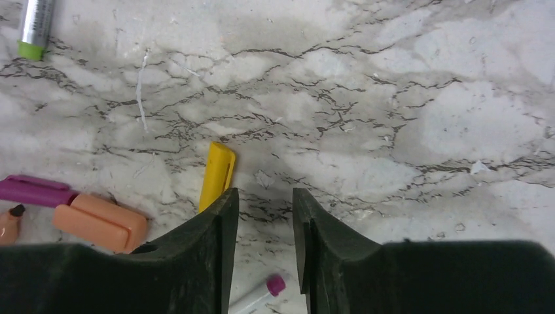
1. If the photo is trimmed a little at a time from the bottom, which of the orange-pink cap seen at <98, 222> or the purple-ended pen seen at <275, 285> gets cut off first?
the purple-ended pen
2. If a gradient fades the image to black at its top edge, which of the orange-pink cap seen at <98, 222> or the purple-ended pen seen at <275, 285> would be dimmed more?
the orange-pink cap
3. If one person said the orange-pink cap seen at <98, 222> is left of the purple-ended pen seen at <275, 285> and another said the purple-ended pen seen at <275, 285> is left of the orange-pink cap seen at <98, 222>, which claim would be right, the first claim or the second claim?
the first claim
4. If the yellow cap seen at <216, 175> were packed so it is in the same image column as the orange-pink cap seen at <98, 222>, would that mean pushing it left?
yes
